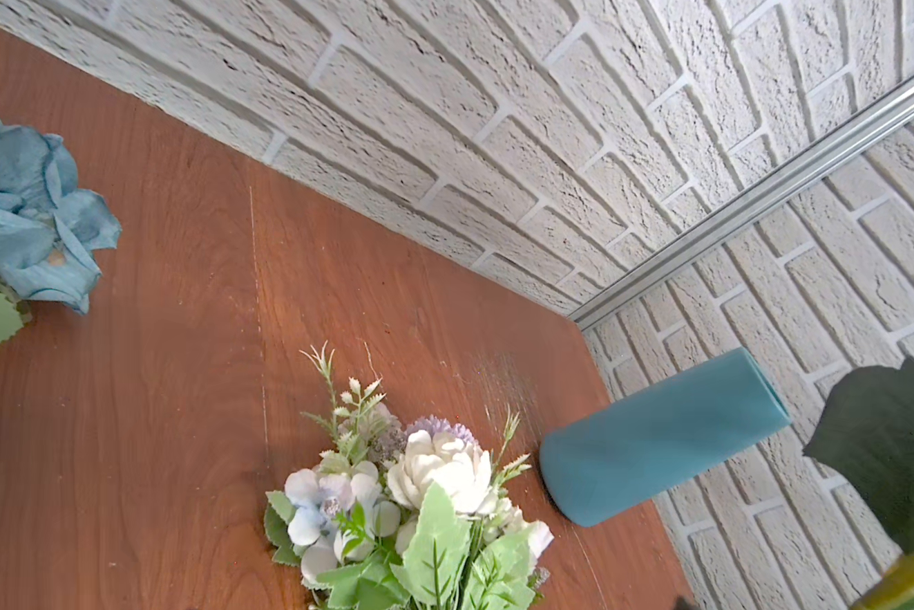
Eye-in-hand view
If a divider were set up midway between the teal cylinder vase and the white bloom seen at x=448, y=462, which compartment would the white bloom end up in, from the camera's view: right or left?
[1] left
[2] right
1
In a horizontally flipped copy of this photo, which side of the white bloom would the teal cylinder vase be on: left or right?
[1] left
[2] right
1
Judging sizes from this photo as if everything were the same distance away, would you underestimate or overestimate the size of the white bloom relative to the teal cylinder vase?
[1] overestimate
[2] underestimate
1
